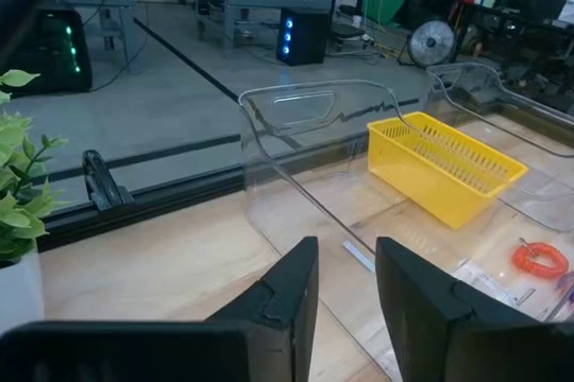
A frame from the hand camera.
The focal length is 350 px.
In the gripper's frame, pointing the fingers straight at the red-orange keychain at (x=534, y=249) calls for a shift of 20.8 centimeters to the right and 11.6 centimeters down.
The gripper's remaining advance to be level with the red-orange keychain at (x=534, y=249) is 21.1 centimeters.
